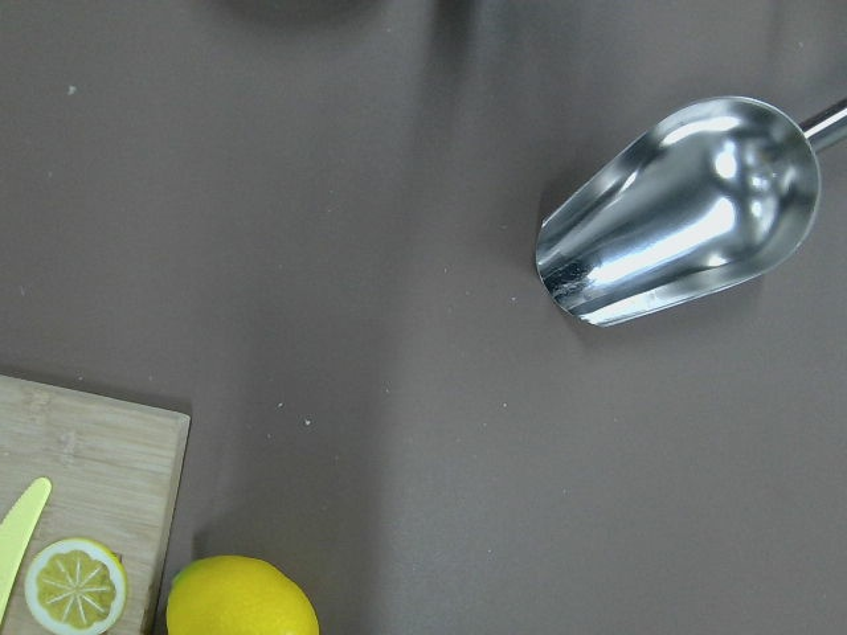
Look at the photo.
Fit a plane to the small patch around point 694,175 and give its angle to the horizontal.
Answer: around 14°
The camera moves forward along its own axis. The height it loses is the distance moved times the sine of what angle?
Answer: around 88°
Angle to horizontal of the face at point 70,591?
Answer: around 5°
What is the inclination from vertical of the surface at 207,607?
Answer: around 60°
